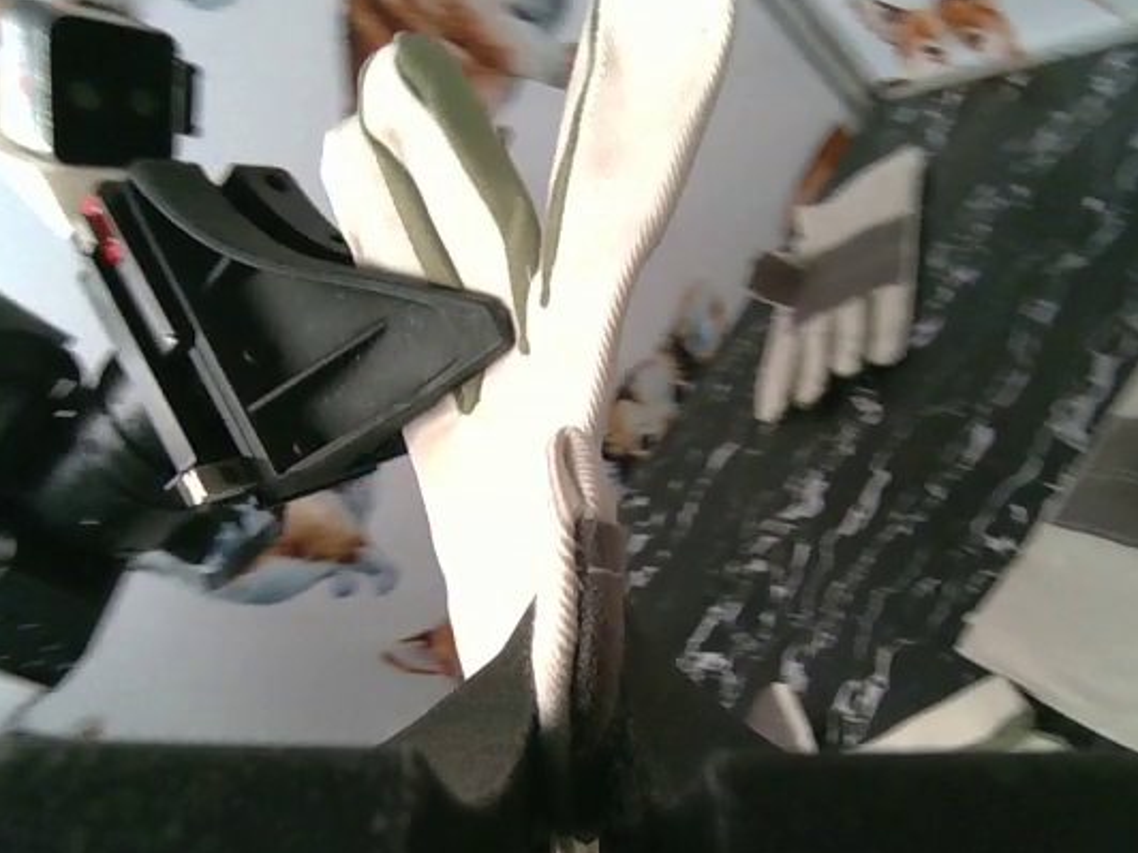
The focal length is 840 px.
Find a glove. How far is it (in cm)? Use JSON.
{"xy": [839, 293], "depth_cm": 69.8}
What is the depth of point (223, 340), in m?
0.231
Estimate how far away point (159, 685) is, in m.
0.738
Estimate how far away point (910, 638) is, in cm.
49.3
